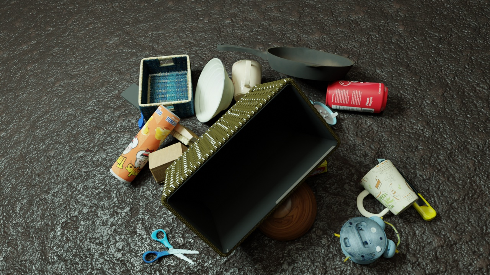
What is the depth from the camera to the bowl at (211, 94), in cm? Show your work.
Edges: (218, 58), (203, 122)
Real span across the line of sight ≈ 18.0 cm
Apparent span = sqrt((218 - 203)^2 + (122 - 58)^2) = 66 px
Focal length ≈ 350 px
Distance from the camera = focal length * real span / apparent span = 350 * 18.0 / 66 = 95.5 cm
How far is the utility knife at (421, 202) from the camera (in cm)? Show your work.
Edges: (379, 158), (433, 219)
Real span across the line of sight ≈ 17.8 cm
Apparent span = sqrt((433 - 379)^2 + (219 - 158)^2) = 81 px
Distance from the camera = focal length * real span / apparent span = 350 * 17.8 / 81 = 76.9 cm
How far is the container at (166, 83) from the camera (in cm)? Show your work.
Edges: (180, 54), (180, 118)
Real span across the line of sight ≈ 18.4 cm
Apparent span = 118 - 54 = 64 px
Distance from the camera = focal length * real span / apparent span = 350 * 18.4 / 64 = 100.6 cm
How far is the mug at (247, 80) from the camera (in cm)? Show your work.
Edges: (238, 60), (238, 100)
Real span across the line of sight ≈ 11.0 cm
Apparent span = 100 - 60 = 40 px
Distance from the camera = focal length * real span / apparent span = 350 * 11.0 / 40 = 96.2 cm
